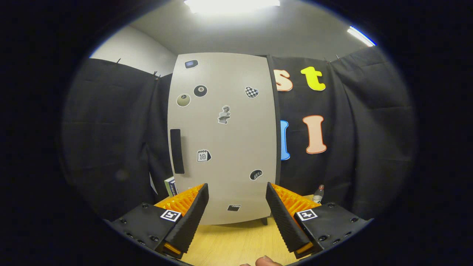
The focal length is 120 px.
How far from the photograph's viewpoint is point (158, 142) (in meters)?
0.845

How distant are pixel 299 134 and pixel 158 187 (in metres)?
1.320

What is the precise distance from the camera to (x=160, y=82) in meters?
0.869

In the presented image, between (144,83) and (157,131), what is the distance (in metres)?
0.556

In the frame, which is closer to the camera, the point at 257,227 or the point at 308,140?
the point at 257,227

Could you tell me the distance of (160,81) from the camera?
0.869 meters

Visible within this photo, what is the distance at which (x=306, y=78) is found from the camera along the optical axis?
0.779m

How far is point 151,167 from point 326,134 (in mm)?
1471

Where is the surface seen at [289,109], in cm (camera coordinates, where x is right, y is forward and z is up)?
(36.2, 82.2, 24.3)

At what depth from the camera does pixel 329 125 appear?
728mm

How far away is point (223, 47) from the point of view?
3.489ft

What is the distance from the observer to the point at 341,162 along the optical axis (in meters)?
0.643

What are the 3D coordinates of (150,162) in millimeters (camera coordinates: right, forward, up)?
(-779, 830, -246)

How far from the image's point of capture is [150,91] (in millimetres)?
816

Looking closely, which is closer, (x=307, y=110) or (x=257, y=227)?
(x=257, y=227)

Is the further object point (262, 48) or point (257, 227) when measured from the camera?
point (262, 48)

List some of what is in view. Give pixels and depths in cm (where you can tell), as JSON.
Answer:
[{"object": "dark vertical handle", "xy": [176, 151]}, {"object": "worktop", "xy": [236, 242]}, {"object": "shoe cabinet door", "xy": [223, 140]}, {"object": "small bottle", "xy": [319, 194], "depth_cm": 51.4}, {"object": "black cloth wall", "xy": [369, 147]}]

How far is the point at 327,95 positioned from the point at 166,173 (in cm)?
152.1
